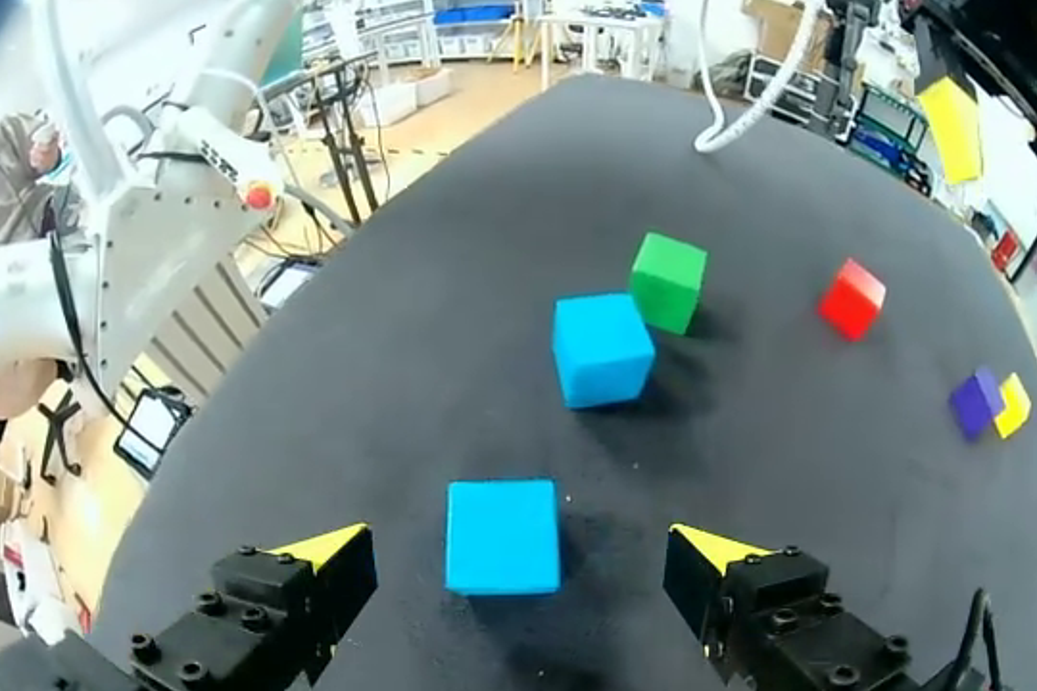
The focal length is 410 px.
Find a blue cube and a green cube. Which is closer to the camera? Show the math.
Blue cube: pixel (602, 340), depth ≈ 13.8 cm
Green cube: pixel (669, 267), depth ≈ 16.0 cm
Depths: 13.8 < 16.0
Closer to the camera: blue cube
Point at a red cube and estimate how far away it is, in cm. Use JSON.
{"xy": [853, 302], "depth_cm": 16.3}
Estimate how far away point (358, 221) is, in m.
1.40
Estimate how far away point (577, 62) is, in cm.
291.1
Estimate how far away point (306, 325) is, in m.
0.19
